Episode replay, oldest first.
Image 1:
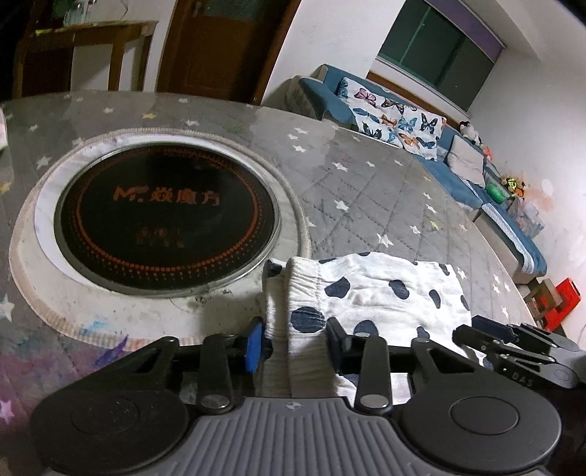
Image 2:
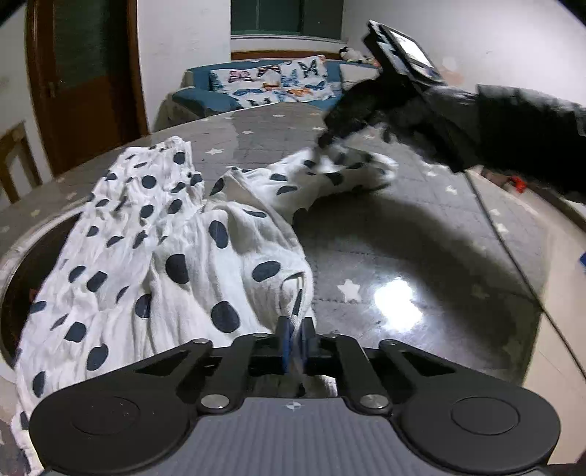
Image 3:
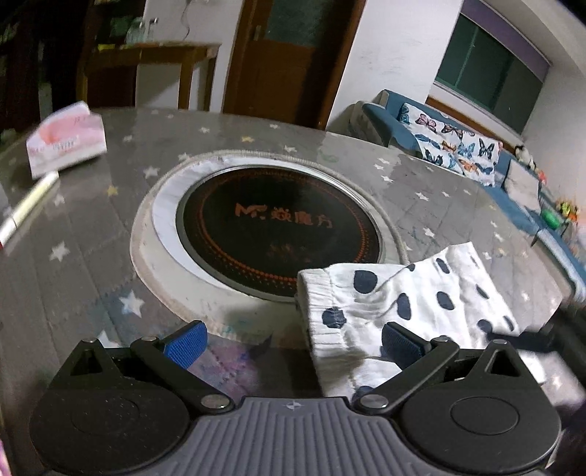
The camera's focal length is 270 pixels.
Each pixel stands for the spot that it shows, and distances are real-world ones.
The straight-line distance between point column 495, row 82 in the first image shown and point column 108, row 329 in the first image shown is 4207 mm.
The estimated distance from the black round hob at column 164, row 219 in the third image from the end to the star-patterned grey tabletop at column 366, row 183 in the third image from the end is 315 mm.
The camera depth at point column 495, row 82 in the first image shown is 2262 mm.
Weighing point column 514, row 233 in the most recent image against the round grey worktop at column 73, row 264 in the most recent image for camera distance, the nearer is the round grey worktop at column 73, row 264 in the most recent image.
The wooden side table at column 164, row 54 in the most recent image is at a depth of 974 mm.
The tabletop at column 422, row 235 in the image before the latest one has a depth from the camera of 258 mm.
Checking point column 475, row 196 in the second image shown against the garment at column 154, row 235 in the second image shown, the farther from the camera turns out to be point column 475, row 196 in the second image shown.
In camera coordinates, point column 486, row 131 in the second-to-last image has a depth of 196 mm.
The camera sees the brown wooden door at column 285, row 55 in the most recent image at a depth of 1776 mm.
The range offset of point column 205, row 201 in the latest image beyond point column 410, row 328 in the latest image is 106 mm.
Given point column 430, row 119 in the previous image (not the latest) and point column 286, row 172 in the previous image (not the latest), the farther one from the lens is point column 286, row 172 in the previous image (not the latest).
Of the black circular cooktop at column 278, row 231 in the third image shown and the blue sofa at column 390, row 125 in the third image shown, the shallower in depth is the black circular cooktop.
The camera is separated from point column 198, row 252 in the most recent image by 236 mm.
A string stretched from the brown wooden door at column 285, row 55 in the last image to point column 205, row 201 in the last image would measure 2179 mm.
